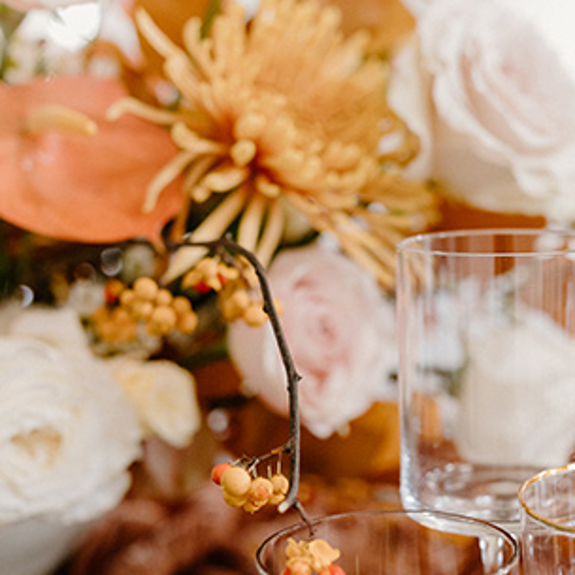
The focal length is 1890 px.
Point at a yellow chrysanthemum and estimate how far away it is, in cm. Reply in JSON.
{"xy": [287, 132], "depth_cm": 61.5}
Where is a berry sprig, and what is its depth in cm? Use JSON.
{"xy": [142, 313], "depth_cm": 63.0}
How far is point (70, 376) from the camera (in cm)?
63.3
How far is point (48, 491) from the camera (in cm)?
62.9
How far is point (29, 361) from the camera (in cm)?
62.5
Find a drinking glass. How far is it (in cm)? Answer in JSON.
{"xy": [504, 432], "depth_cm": 64.5}
